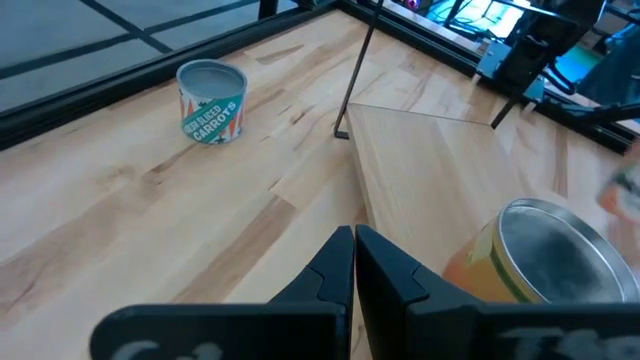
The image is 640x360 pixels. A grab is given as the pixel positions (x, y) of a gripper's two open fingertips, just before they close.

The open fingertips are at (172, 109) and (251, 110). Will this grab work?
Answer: Yes

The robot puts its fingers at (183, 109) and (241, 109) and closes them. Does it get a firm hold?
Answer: No

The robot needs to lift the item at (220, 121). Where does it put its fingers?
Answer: [[167, 102], [255, 108]]

